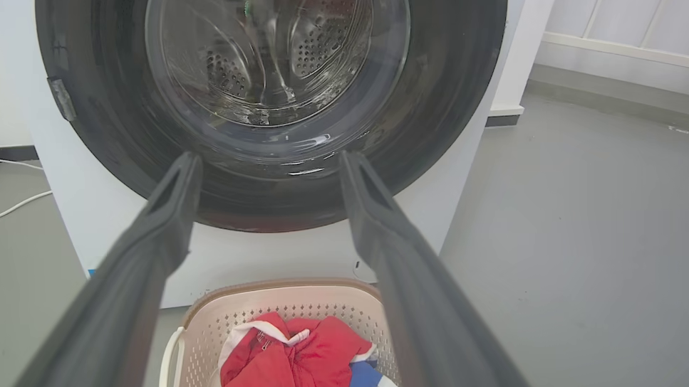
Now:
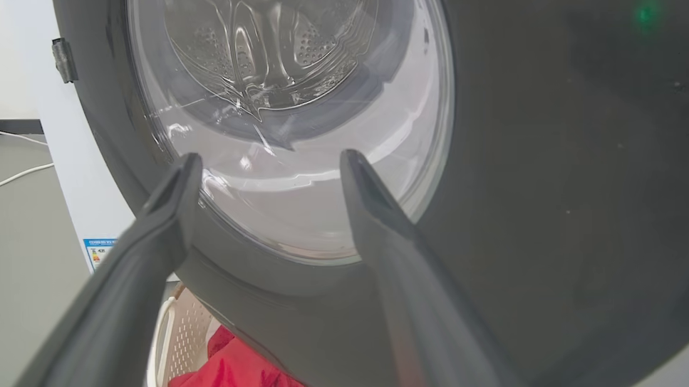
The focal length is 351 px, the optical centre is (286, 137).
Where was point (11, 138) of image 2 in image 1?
[12, 165]
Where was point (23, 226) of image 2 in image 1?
[28, 256]
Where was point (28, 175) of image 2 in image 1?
[31, 202]
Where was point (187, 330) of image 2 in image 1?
[199, 358]
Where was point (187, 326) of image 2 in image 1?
[198, 354]
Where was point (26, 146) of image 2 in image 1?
[28, 173]
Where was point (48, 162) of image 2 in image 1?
[47, 189]
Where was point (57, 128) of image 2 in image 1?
[54, 160]
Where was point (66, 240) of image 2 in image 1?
[72, 268]
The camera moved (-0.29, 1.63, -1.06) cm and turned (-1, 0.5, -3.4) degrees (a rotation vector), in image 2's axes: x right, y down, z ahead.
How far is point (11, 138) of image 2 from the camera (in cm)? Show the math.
Match in image 1: (12, 165)
Lens distortion: small
With the camera's turn undone = (12, 165) rotated by (1, -0.5, 3.4) degrees = (6, 143)
Disparity in x = 6 - 11 = -5 px, too small to triangulate
Estimated depth ≈ 104.9 cm
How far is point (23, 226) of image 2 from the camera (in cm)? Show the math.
Match in image 1: (28, 256)
Lens distortion: small
With the camera's turn undone = (28, 256) rotated by (1, -0.5, 3.4) degrees = (18, 234)
Disparity in y = 234 - 226 = 8 px, too small to triangulate
Estimated depth ≈ 75.5 cm
